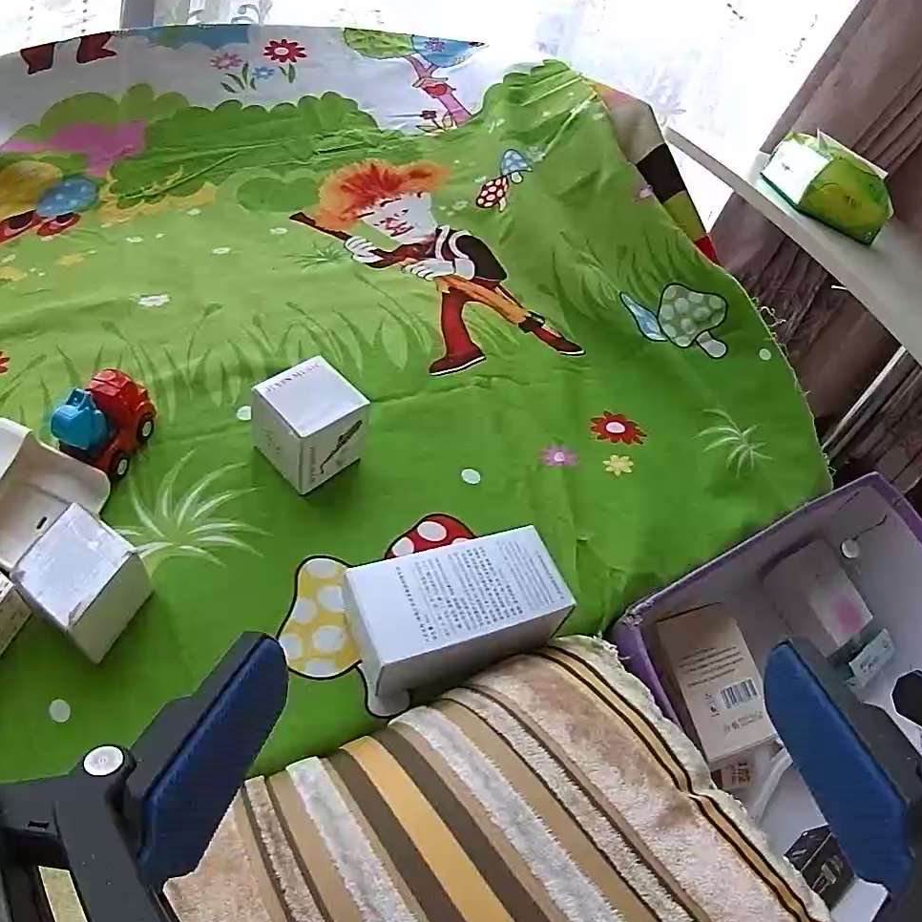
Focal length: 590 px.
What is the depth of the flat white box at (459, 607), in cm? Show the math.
Actual size ≈ 5.0 cm
Edges: (445, 546), (475, 670)
Apparent size = √((475 − 445)² + (670 − 546)²) = 128 px
Distance from the camera = focal length × actual size / apparent size = 590 × 5.0 / 128 = 23.0 cm
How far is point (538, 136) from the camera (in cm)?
47.0
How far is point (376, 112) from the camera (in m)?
0.489
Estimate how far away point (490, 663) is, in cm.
23.1
